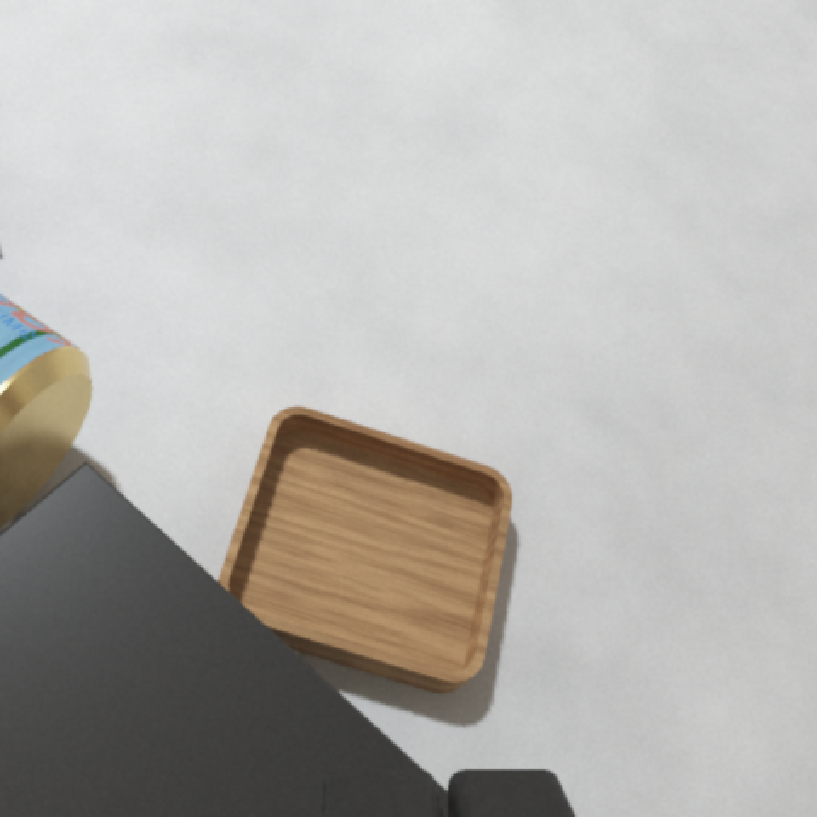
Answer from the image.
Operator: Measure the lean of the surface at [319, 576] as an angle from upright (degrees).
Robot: 90
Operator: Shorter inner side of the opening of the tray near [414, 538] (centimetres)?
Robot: 5
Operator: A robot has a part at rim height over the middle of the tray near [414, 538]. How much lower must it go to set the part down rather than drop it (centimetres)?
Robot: 1
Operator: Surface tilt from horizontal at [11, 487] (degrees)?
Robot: 90
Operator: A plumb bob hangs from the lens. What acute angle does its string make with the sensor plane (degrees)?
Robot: 57
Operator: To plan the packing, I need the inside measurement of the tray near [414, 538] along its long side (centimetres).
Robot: 6
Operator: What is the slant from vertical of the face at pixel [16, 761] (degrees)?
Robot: 90
